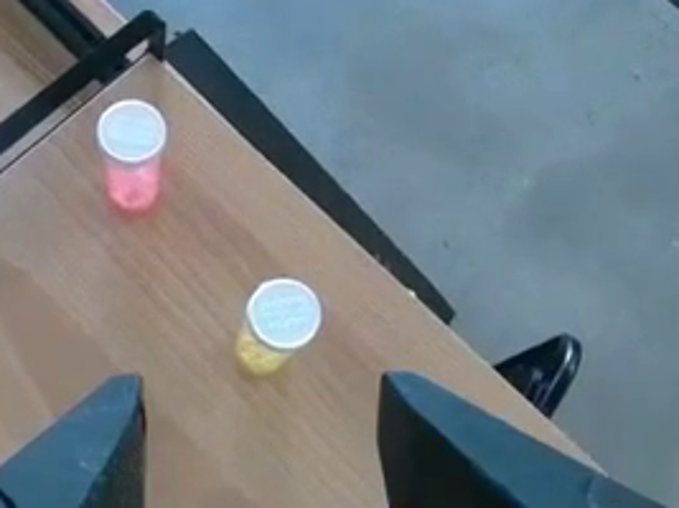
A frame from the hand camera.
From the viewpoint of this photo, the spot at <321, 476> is 35.0 cm away.
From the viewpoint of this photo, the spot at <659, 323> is 153.2 cm away.
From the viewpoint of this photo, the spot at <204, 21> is 154.2 cm away.
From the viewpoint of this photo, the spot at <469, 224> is 151.3 cm away.
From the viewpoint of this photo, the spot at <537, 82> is 164.8 cm away.
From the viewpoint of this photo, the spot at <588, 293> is 151.9 cm away.
